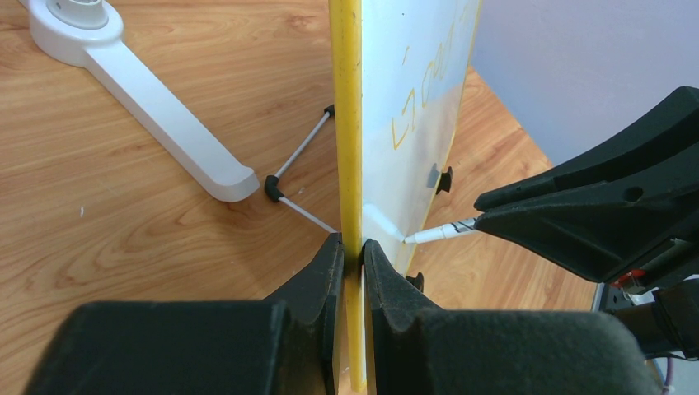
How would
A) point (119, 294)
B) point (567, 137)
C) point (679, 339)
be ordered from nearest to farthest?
point (119, 294) < point (679, 339) < point (567, 137)

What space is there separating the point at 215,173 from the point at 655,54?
71.3 centimetres

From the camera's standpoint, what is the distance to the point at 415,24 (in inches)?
5.38

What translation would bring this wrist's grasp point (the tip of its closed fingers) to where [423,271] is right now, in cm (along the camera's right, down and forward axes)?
(6.9, 5.4, 21.4)

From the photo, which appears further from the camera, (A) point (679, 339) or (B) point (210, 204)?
(A) point (679, 339)

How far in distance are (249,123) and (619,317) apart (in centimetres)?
53.6

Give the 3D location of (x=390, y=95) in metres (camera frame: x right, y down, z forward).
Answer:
(0.012, -0.037, 0.123)

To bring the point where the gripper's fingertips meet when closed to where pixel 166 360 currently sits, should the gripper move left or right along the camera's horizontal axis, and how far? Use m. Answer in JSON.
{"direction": "left", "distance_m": 0.016}

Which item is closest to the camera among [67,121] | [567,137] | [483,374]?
[483,374]

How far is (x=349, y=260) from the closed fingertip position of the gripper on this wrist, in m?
0.019

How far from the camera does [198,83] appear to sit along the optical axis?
0.327 metres

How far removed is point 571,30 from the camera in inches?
24.94

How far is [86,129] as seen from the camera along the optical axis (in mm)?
255

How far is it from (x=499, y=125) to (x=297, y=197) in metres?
0.454

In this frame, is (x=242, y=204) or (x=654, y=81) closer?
(x=242, y=204)

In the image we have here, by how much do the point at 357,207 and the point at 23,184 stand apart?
9.14 inches

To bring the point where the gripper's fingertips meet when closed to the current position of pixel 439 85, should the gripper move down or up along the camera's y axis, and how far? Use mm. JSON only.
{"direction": "up", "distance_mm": 92}

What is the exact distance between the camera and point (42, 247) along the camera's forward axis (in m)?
0.209

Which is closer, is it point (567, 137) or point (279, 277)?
point (279, 277)

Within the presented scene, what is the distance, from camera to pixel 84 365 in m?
0.030

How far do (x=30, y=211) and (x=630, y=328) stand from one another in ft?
2.074

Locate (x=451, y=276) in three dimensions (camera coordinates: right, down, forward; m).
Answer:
(0.102, 0.081, 0.381)

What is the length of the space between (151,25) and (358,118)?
33.5 cm

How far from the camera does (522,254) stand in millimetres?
475

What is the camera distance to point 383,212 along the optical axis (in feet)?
0.521

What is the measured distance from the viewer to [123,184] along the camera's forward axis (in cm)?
25.0

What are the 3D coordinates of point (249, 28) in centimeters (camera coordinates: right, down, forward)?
(-12.1, -19.7, 40.1)
